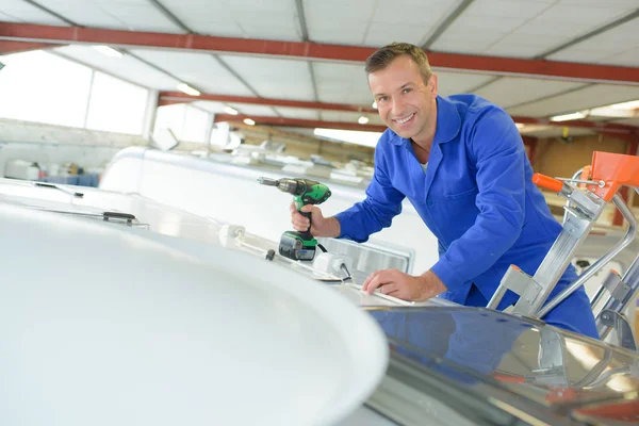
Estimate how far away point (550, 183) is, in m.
1.12
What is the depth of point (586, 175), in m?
1.34
